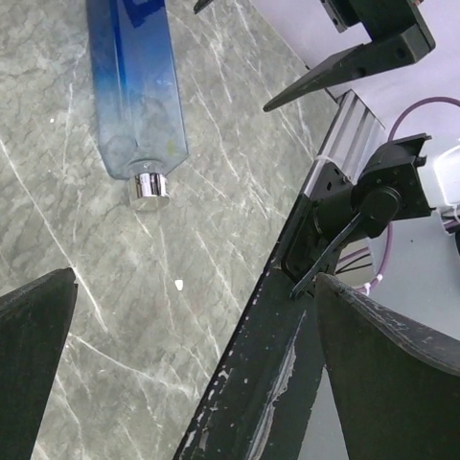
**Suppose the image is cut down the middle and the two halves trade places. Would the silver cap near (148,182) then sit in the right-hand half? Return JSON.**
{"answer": "yes"}

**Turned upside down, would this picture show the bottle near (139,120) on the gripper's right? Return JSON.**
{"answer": "yes"}

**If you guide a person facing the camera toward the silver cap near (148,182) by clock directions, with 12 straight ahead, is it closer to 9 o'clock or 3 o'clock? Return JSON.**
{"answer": "3 o'clock"}

